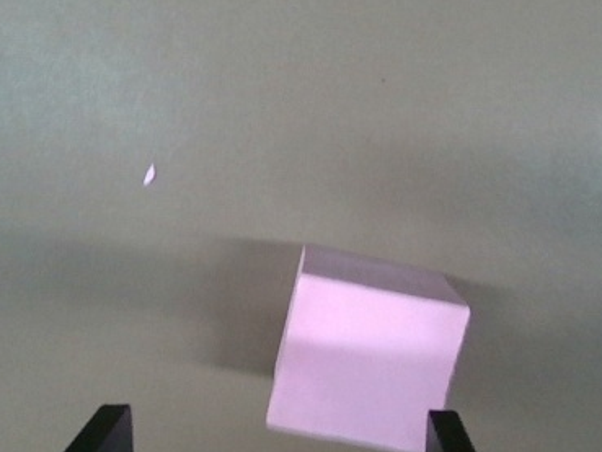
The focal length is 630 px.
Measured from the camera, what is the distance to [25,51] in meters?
0.278

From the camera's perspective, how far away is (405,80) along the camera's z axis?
27.6 cm

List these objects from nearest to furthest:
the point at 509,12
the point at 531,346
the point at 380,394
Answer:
the point at 380,394 → the point at 509,12 → the point at 531,346

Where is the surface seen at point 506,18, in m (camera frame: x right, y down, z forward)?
(0.090, -0.091, 0.271)

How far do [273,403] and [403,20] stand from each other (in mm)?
169

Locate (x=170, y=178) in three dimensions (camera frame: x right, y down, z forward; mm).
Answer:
(-58, -21, 284)

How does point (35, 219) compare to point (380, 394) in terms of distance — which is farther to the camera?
point (35, 219)

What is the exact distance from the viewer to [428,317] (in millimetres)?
227

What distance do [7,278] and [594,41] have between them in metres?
0.284

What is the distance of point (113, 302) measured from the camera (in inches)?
11.53

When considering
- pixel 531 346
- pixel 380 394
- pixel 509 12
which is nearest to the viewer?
pixel 380 394

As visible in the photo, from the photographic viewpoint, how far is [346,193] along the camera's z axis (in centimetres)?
28.4

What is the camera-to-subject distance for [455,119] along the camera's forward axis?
278 millimetres

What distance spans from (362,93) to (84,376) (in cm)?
18.3

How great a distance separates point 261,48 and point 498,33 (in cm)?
10.4

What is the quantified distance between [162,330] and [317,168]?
4.06 inches

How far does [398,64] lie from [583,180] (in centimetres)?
9.8

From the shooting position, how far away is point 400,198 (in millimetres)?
283

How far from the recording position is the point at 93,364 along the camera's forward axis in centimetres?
29.7

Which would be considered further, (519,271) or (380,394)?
(519,271)

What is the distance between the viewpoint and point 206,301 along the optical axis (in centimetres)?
29.2

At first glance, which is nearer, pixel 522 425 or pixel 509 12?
pixel 509 12

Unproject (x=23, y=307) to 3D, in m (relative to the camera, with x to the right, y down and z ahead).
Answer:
(-0.127, 0.037, 0.294)
